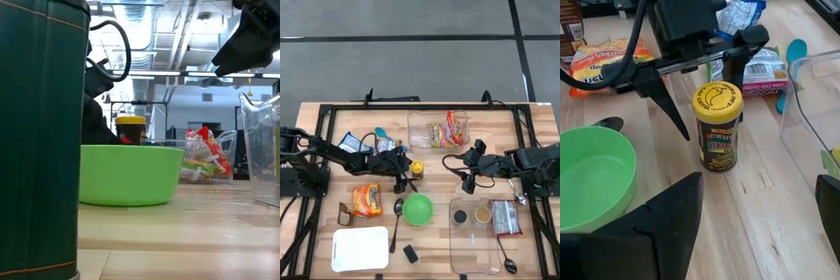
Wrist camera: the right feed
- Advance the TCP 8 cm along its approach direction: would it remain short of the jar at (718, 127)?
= Yes
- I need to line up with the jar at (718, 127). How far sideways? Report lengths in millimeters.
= 30 to the left
